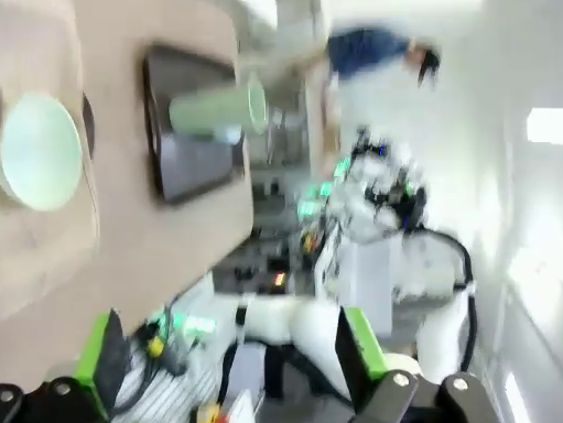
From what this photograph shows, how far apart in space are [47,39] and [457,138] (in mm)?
4707

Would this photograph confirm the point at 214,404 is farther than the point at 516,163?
No

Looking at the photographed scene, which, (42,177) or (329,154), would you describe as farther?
(329,154)

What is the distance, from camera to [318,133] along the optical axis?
8.361ft

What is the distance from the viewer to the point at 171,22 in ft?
2.277

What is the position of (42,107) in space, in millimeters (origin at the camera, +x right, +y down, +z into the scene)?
(-242, -105, 346)

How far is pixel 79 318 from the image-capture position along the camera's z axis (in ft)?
1.506

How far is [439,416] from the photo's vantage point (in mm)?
90

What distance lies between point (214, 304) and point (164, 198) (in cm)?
43.7

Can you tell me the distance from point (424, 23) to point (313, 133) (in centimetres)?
244.1

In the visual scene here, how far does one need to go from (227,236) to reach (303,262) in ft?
5.849

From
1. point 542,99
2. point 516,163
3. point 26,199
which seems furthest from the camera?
point 516,163

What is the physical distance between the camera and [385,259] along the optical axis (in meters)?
2.586

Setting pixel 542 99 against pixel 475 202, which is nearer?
pixel 542 99

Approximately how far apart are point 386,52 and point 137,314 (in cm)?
236.6

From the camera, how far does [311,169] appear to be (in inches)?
96.51

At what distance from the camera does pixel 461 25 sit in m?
3.723

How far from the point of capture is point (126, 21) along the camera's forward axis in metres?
0.557

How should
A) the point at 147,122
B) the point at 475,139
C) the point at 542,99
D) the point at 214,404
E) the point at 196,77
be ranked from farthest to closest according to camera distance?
the point at 475,139, the point at 542,99, the point at 214,404, the point at 196,77, the point at 147,122

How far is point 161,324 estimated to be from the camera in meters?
0.903

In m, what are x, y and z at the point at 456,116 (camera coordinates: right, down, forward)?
(2.076, -1.108, 4.323)

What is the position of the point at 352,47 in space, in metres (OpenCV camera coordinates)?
(0.471, -1.065, 2.441)

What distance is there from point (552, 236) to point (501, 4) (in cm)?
212.4
